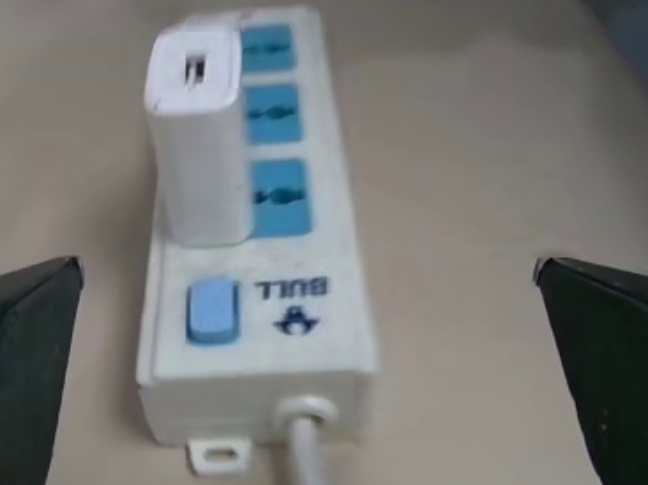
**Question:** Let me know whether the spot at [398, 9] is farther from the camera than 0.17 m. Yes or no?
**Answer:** yes

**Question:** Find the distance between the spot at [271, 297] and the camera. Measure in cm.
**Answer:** 16.5 cm

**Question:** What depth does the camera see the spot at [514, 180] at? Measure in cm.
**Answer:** 24.0 cm

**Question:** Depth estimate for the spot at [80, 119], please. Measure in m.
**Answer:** 0.255 m

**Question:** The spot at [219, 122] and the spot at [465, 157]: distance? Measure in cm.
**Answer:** 12.0 cm

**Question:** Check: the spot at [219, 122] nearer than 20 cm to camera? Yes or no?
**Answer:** yes

